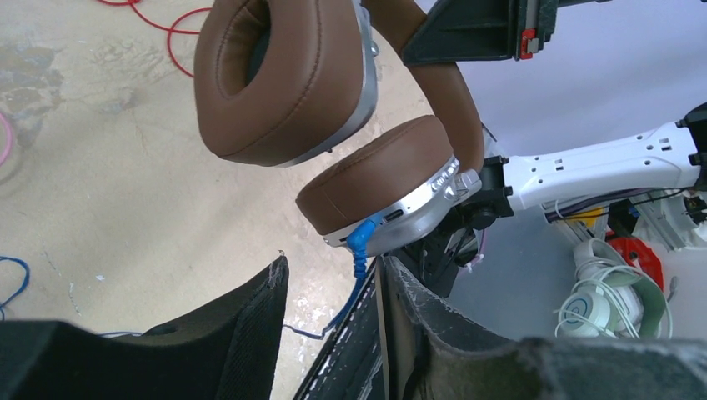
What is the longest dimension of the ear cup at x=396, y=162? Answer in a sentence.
From one end to the other, the ear cup at x=396, y=162 is roughly 7.4 cm.
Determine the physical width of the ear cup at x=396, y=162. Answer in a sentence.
Side to side, the width of the ear cup at x=396, y=162 is about 2.7 cm.
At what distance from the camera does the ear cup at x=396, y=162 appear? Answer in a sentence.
From where the picture was taken, the ear cup at x=396, y=162 is about 14.4 cm away.
